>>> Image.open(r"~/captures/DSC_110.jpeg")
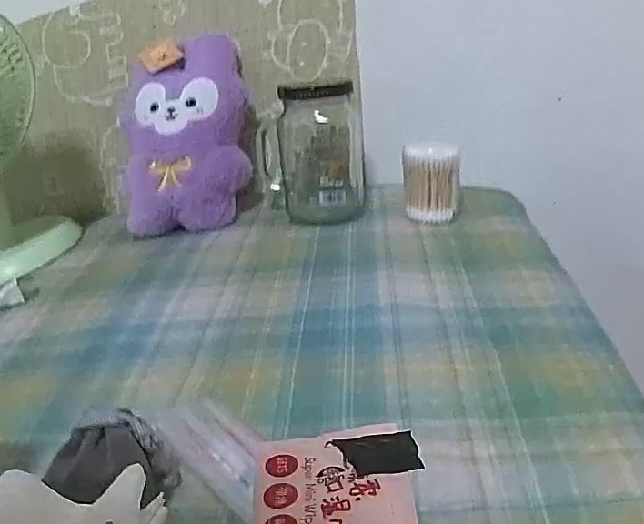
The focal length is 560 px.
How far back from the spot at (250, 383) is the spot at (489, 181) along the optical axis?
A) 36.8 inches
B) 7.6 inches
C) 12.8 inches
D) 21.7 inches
C) 12.8 inches
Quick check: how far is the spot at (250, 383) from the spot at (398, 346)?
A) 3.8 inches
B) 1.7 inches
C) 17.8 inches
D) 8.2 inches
A) 3.8 inches
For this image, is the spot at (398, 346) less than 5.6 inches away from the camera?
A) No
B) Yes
A) No
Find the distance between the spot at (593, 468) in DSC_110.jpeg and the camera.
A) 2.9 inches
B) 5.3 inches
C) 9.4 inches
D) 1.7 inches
C) 9.4 inches
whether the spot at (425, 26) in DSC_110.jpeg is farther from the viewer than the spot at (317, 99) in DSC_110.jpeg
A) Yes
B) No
A) Yes
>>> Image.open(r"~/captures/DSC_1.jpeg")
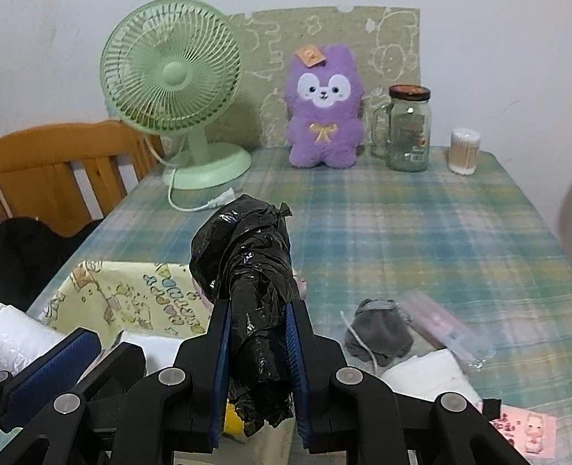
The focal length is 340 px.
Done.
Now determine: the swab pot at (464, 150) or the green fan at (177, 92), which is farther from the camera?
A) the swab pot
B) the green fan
A) the swab pot
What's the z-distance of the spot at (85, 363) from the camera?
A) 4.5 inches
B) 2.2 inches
A) 4.5 inches
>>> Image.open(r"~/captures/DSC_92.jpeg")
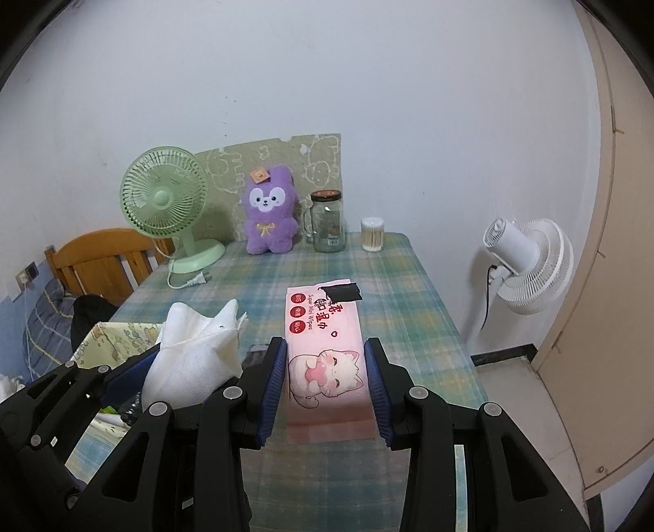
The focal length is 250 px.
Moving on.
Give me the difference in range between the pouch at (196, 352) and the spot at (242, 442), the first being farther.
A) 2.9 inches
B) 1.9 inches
B) 1.9 inches
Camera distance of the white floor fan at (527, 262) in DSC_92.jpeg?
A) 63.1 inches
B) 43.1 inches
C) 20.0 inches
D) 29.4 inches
C) 20.0 inches
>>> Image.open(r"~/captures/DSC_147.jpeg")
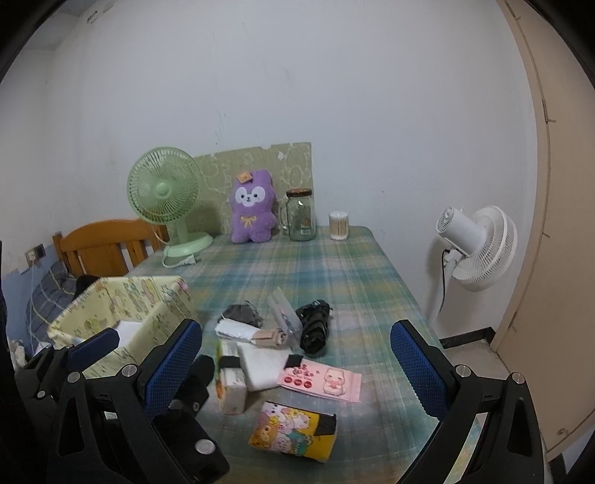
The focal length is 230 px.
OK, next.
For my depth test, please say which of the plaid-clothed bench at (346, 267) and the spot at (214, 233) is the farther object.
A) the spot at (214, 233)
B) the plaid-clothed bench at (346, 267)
A) the spot at (214, 233)
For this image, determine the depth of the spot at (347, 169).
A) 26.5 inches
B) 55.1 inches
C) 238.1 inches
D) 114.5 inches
A) 26.5 inches
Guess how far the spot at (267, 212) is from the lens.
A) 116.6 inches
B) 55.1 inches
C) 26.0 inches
C) 26.0 inches
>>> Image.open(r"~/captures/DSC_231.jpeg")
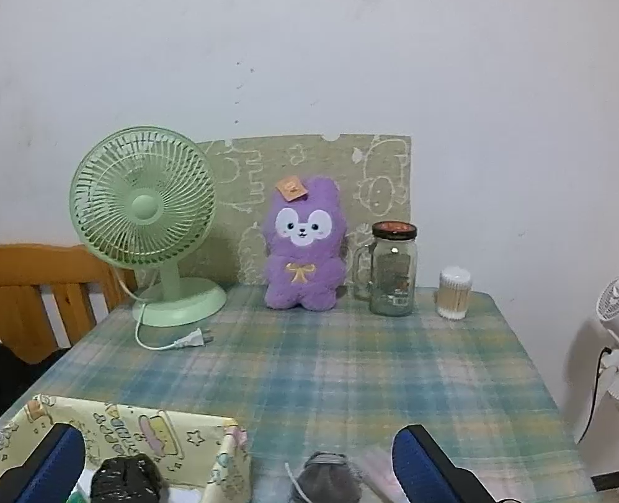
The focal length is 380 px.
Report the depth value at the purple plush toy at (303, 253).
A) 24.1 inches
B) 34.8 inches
A) 24.1 inches
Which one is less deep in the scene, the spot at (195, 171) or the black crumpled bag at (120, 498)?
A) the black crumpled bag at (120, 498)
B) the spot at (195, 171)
A) the black crumpled bag at (120, 498)
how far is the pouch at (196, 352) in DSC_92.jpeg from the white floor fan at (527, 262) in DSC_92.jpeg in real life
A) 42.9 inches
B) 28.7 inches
B) 28.7 inches
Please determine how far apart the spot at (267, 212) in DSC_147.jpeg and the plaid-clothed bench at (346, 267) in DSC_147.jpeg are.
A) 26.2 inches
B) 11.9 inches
B) 11.9 inches
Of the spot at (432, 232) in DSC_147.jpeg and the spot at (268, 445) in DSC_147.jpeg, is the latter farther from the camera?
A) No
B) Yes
A) No
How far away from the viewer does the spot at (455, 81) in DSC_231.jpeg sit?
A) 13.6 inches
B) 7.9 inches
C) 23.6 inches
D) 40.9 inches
C) 23.6 inches
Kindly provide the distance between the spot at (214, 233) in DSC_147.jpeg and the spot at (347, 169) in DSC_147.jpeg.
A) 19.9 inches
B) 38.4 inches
A) 19.9 inches
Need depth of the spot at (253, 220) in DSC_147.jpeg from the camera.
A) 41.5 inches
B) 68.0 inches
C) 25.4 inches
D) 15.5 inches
C) 25.4 inches
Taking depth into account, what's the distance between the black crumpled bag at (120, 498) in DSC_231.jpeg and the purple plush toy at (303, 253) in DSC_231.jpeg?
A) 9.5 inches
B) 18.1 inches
B) 18.1 inches
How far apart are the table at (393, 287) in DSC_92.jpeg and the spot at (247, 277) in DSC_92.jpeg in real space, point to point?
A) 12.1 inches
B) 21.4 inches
A) 12.1 inches
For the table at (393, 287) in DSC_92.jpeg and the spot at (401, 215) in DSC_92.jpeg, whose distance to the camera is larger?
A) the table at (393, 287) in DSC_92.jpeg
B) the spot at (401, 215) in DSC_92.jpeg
B) the spot at (401, 215) in DSC_92.jpeg
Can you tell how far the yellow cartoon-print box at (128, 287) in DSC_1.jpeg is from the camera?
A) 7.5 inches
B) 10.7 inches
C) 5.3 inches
B) 10.7 inches
